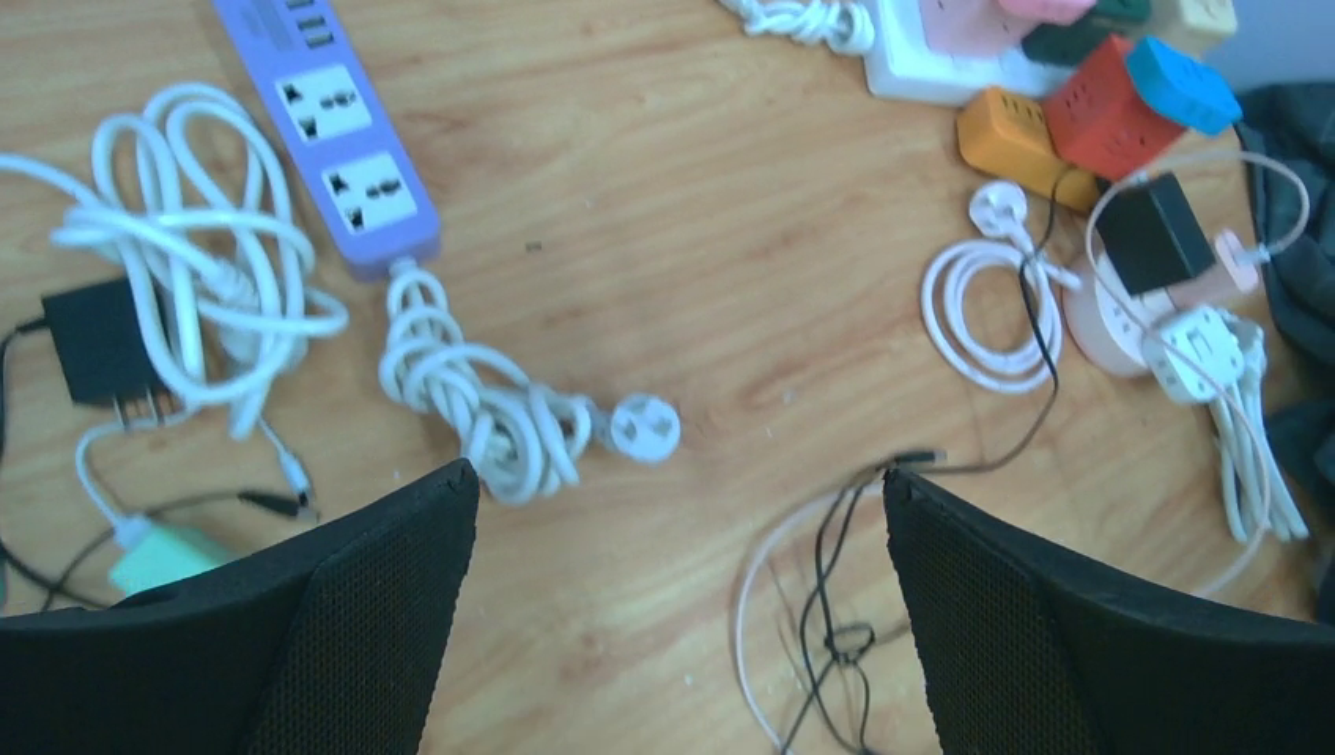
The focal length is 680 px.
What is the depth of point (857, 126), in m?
0.464
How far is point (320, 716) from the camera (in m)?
0.084
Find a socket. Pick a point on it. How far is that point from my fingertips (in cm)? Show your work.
Where the fingertips would meet: at (676, 469), depth ≈ 14.9 cm
Socket: at (290, 35), depth ≈ 32.6 cm
Forward = object depth - fingertip depth = 32.6 - 14.9 = 17.7 cm
Right of the fingertips ≈ -18.8 cm
Down from the fingertips ≈ -18.8 cm
Total distance = √(forward² + right² + down²) = √(17.7² + (-18.8)² + (-18.8)²) = 31.9 cm
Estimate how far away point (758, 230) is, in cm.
42.4
